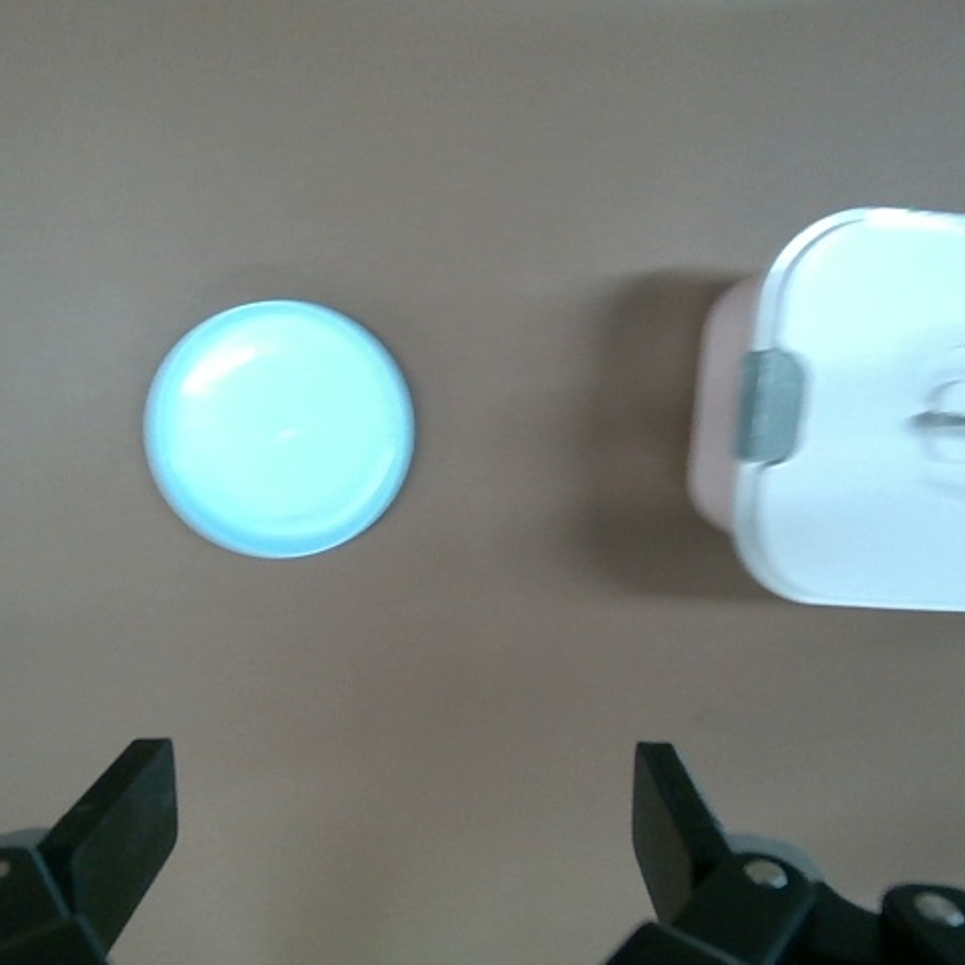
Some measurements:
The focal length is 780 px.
Measured from the fingertips, the blue plate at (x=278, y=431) is 44cm away.
